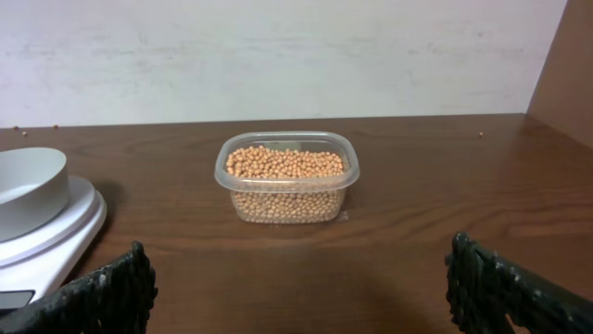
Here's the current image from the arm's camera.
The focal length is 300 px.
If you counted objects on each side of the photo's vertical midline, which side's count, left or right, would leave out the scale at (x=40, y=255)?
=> right
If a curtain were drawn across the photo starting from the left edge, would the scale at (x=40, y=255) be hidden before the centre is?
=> yes
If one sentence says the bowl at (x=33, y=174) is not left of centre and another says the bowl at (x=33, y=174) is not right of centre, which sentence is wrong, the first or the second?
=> the first
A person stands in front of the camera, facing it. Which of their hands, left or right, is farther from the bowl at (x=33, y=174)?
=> left
